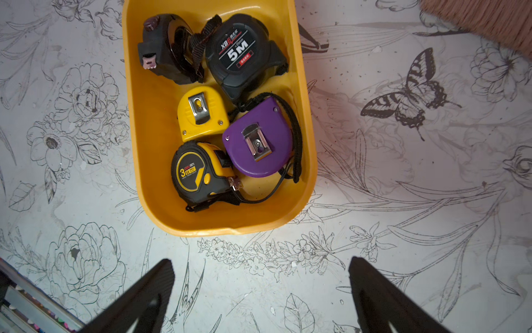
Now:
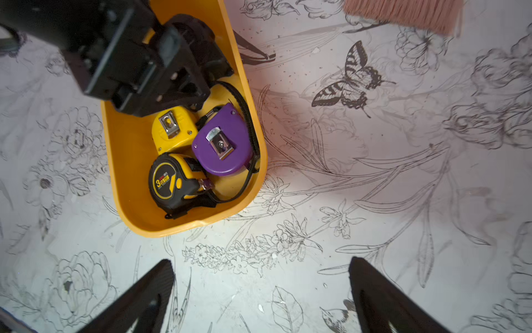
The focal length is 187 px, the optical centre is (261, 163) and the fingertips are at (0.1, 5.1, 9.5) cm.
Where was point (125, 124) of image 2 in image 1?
[149, 97]
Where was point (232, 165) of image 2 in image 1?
[267, 168]
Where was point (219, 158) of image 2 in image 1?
[254, 158]
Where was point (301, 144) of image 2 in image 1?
[341, 155]
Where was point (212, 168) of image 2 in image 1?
[243, 167]
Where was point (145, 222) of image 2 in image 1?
[168, 215]
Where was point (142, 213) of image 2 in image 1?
[164, 205]
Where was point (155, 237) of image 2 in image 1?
[180, 236]
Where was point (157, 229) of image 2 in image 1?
[181, 228]
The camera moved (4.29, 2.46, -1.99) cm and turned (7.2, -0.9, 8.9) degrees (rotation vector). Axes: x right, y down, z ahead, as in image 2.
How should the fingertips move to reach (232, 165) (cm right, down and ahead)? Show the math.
Match in image 1: (267, 168)
Lens distortion: small
Corrected for the turn = (267, 168) rotated by (-7.2, 0.9, -8.9) degrees = (273, 190)
Shift in x = 273 - 232 = 41 px
Pixels from centre = 273 - 261 = 12 px
Depth = (focal length × move right - pixels from centre × move ahead) / shift = (187 × 4.29 - 12 × (-1.99)) / 41 = (802.23 - (-23.88)) / 41 = 826.11 / 41 = 20.1 cm
Right of the camera = (x - centre x) × depth / focal length = (232 - 261) × 20.1 / 187 = -3.1 cm
Down from the camera = (y - centre y) × depth / focal length = (165 - 163) × 20.1 / 187 = 0.2 cm
From the fingertips = (right, down, depth) - fingertips = (-3.1, 0.2, 20.1) - (0.1, 5.1, 9.5) = (-3.2, -4.9, 10.6) cm
Between the fingers? no
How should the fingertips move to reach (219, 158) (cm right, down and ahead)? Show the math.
Match in image 1: (254, 158)
Lens distortion: small
Corrected for the turn = (254, 158) rotated by (-7.2, 0.9, -8.9) degrees = (258, 182)
Shift in x = 258 - 219 = 39 px
Pixels from centre = 258 - 261 = -3 px
Depth = (focal length × move right - pixels from centre × move ahead) / shift = (187 × 4.29 - (-3) × (-1.99)) / 39 = (802.23 - 5.97) / 39 = 796.26 / 39 = 20.4 cm
Right of the camera = (x - centre x) × depth / focal length = (219 - 261) × 20.4 / 187 = -4.6 cm
Down from the camera = (y - centre y) × depth / focal length = (158 - 163) × 20.4 / 187 = -0.5 cm
From the fingertips = (right, down, depth) - fingertips = (-4.6, -0.5, 20.4) - (0.1, 5.1, 9.5) = (-4.7, -5.6, 10.9) cm
Between the fingers? no
